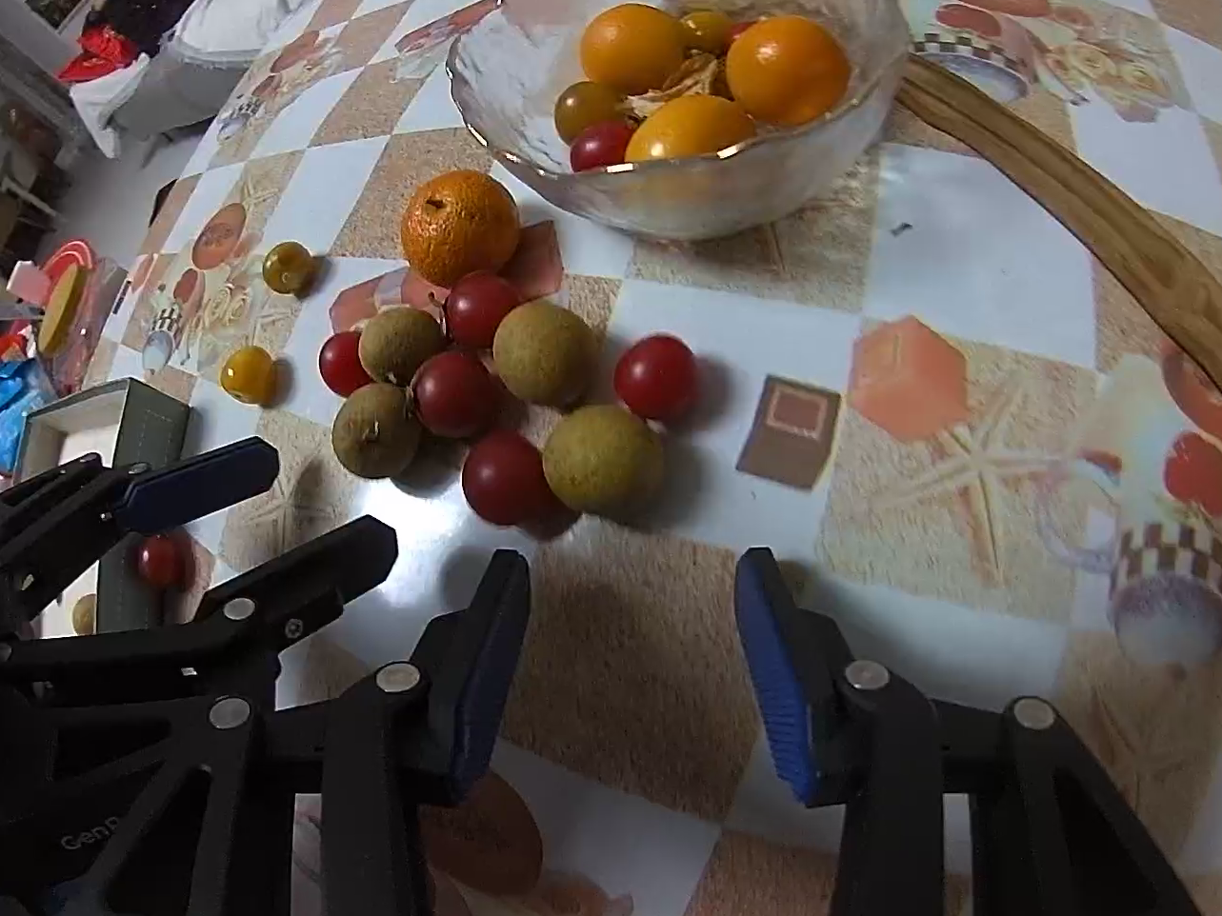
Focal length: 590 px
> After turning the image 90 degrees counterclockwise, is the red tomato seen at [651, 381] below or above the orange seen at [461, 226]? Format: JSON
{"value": "above"}
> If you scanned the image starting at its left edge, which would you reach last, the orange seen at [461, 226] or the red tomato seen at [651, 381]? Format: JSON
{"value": "the red tomato"}
